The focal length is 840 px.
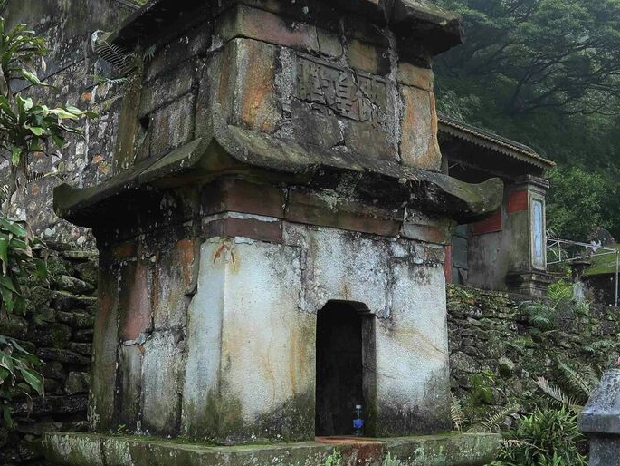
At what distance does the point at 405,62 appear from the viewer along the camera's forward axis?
504cm

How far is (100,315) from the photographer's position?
16.8ft

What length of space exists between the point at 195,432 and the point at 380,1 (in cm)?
257

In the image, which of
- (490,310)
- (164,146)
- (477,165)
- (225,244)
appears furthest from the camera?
(477,165)

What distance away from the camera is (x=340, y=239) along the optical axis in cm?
443

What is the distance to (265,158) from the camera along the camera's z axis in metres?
3.99

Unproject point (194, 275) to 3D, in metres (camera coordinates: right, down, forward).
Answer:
(-0.56, 0.21, 4.19)

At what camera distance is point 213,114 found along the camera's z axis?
4.24 metres

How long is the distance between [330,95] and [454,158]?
42.5 ft

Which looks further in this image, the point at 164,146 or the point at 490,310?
the point at 490,310

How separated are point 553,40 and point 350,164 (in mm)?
24982

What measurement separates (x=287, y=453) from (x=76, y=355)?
10.9ft

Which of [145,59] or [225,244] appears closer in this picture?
[225,244]

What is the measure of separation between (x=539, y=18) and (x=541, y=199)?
453 inches

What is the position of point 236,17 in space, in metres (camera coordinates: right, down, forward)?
(-0.36, -1.10, 4.40)

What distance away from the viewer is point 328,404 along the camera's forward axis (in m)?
5.32

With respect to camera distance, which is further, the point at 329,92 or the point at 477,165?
the point at 477,165

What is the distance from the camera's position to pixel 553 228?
79.4ft

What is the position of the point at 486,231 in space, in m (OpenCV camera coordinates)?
(4.00, -0.03, 18.56)

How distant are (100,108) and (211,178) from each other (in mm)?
8038

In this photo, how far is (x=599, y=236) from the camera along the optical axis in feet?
75.3

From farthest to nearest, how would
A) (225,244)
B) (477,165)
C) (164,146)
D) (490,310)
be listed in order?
(477,165)
(490,310)
(164,146)
(225,244)

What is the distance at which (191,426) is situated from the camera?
403 centimetres
